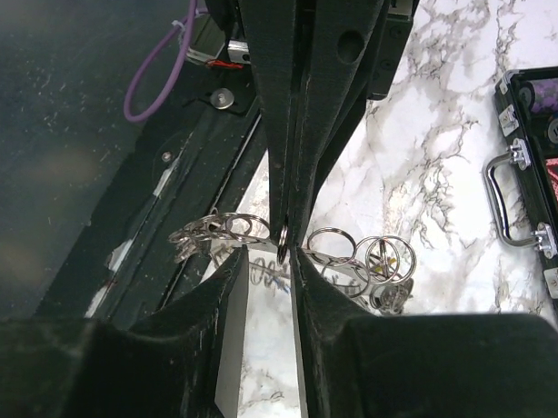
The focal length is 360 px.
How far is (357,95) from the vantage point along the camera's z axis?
0.145 meters

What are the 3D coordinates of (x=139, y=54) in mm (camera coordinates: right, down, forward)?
(-190, -211, 484)

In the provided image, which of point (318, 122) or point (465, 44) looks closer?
point (318, 122)

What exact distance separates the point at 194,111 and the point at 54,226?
216mm

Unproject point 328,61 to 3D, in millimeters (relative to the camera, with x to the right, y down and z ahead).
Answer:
(15, -46, 111)

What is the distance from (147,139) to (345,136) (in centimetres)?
34.5

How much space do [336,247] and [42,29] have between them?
0.515 metres

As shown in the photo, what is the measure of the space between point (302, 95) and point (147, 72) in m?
0.424

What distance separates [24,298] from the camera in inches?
15.55

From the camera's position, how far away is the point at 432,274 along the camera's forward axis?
37.7 centimetres

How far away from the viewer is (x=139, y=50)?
486mm

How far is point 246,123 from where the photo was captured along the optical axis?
44.6cm

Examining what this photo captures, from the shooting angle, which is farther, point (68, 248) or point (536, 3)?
point (536, 3)

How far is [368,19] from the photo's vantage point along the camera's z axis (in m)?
0.101

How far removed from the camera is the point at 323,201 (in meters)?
0.409

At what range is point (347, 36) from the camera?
0.351 feet

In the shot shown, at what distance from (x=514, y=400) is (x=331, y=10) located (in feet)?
0.337

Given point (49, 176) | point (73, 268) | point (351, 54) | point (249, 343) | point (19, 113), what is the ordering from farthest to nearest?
point (19, 113)
point (49, 176)
point (73, 268)
point (249, 343)
point (351, 54)

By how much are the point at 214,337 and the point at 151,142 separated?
40.5 cm

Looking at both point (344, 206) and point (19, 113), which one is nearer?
point (344, 206)

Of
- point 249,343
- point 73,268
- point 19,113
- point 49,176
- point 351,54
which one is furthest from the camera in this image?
point 19,113

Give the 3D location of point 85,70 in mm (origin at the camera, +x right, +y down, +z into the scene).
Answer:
(-262, -188, 482)

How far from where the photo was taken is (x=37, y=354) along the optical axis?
1.28 inches
